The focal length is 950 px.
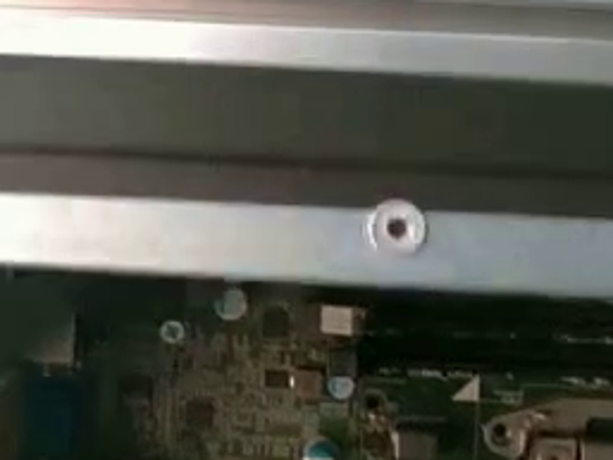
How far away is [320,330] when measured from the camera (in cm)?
23.8

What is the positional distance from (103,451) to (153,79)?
17.9 cm

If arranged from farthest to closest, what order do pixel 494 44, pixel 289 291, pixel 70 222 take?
pixel 494 44, pixel 289 291, pixel 70 222

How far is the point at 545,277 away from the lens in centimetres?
8.3

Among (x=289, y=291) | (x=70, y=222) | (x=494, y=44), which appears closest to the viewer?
(x=70, y=222)

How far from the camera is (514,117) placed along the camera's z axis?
82mm

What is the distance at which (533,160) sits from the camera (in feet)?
0.270

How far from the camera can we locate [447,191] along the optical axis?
0.273 ft

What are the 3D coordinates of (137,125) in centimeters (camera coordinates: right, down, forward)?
(-1.5, -0.9, 8.4)

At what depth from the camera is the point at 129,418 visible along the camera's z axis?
0.244m

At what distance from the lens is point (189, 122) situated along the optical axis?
0.084 metres

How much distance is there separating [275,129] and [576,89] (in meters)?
0.027

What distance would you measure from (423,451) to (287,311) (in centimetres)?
4.8

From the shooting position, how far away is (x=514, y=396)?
9.30 inches

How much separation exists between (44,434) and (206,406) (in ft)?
0.129

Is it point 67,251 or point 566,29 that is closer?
point 67,251

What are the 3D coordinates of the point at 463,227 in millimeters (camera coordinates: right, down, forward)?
(14, 0, 83)

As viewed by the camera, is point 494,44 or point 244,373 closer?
point 244,373

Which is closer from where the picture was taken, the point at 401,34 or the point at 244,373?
the point at 244,373

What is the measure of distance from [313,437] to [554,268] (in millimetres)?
166

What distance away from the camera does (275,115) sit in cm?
8.3

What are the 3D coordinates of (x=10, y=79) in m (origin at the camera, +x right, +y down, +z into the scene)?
(-0.026, -0.013, 0.084)

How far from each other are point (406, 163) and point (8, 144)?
1.40 inches
